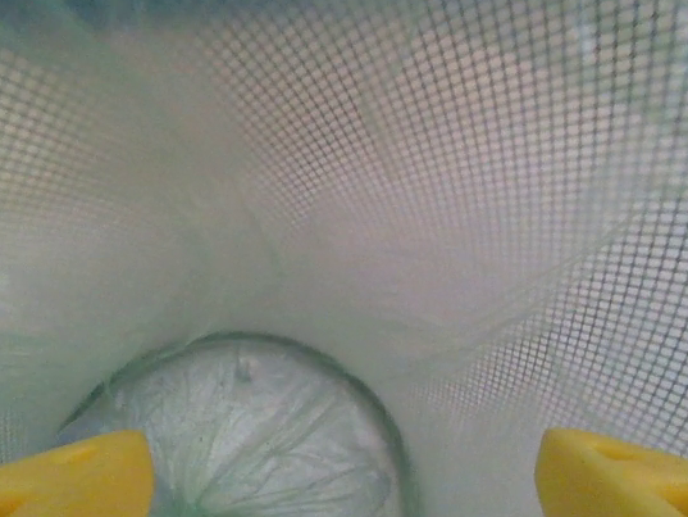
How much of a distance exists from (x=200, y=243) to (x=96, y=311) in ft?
0.255

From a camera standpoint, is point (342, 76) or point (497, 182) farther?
point (497, 182)

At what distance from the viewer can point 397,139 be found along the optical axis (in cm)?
41.5

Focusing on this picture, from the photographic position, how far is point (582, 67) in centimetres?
42.3

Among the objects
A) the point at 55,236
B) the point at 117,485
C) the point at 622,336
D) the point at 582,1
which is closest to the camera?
the point at 117,485

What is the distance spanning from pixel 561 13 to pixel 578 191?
0.151 meters

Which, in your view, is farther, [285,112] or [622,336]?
[622,336]

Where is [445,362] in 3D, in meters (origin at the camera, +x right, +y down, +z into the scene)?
(0.070, 0.072, 0.349)

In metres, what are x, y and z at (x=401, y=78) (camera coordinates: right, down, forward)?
(0.041, -0.127, 0.360)

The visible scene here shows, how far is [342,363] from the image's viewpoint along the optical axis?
33.1 cm

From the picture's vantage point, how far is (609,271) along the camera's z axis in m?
0.416

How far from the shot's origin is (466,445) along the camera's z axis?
329 mm

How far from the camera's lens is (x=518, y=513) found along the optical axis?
1.047 feet

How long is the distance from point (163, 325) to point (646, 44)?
0.444 meters

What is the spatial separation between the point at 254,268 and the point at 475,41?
0.221 m

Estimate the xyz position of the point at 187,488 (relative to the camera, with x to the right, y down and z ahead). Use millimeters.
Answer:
(-89, 130, 280)

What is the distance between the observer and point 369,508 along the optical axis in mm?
299

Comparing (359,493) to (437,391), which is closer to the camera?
(359,493)

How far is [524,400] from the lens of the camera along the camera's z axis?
1.153ft

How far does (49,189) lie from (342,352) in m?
0.219

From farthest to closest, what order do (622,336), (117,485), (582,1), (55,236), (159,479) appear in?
(622,336)
(582,1)
(55,236)
(159,479)
(117,485)

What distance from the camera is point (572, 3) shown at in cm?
35.1

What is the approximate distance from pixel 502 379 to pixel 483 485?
0.073 meters
